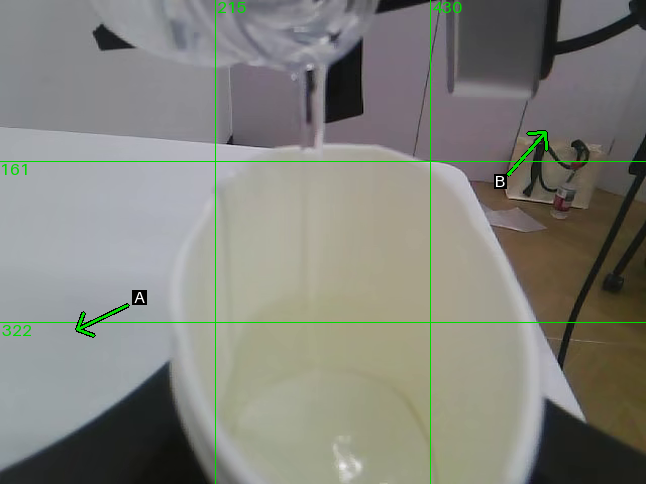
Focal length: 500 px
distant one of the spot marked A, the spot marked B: the spot marked B
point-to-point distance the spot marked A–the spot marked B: 2.10 m
